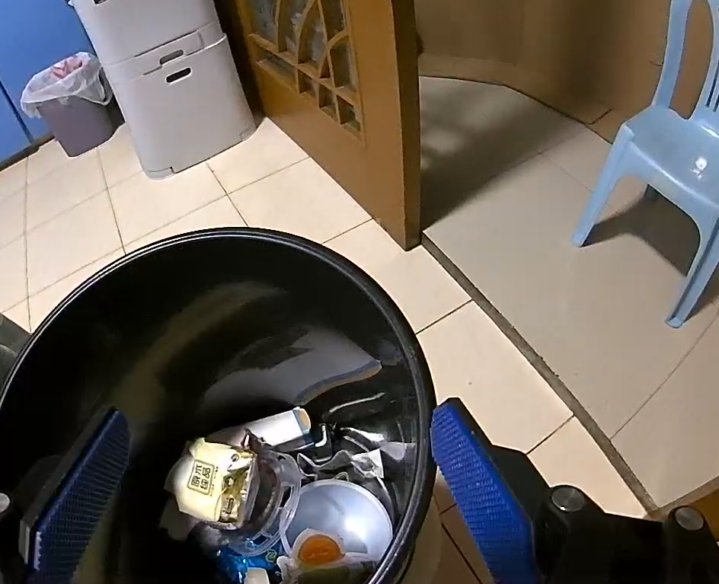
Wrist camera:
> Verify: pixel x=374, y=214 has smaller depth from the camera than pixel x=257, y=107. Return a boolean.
true
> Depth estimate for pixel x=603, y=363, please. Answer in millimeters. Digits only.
739
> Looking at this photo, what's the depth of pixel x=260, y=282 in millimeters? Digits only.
248
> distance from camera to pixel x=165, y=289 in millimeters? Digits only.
246
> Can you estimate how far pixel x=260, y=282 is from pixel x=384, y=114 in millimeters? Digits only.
590
